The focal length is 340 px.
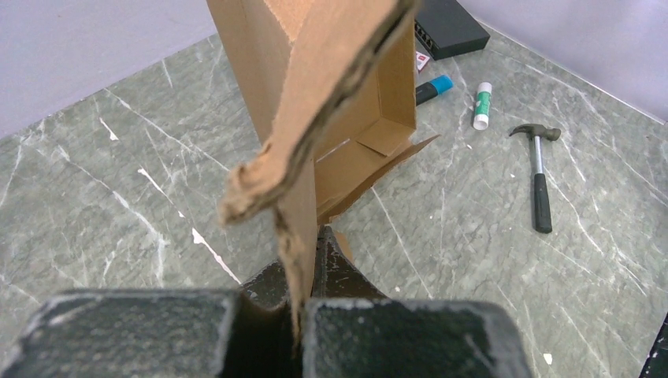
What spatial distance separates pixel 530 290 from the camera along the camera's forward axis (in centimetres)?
37.1

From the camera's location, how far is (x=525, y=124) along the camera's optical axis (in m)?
0.48

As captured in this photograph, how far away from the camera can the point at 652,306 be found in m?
0.37

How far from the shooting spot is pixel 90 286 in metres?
0.35

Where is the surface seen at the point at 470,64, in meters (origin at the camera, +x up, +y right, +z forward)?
(0.207, 0.226, 0.556)

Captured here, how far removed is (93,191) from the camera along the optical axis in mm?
403

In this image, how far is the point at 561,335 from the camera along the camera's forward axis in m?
0.35

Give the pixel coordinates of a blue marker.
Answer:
(433, 88)

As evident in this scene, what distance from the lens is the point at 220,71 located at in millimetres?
515

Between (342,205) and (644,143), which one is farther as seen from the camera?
(644,143)

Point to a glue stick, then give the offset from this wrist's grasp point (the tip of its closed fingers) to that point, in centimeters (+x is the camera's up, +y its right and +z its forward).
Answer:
[482,106], offset (13.8, 21.9, 33.3)

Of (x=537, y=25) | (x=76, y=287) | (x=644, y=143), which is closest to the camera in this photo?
(x=76, y=287)

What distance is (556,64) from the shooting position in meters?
0.57

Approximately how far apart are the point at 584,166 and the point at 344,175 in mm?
341

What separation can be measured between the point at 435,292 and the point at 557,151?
0.934ft

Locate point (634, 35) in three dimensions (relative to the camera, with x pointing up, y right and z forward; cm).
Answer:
(24.0, 46.3, 51.8)

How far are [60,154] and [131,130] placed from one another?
3.44 inches

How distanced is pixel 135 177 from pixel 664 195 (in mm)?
683
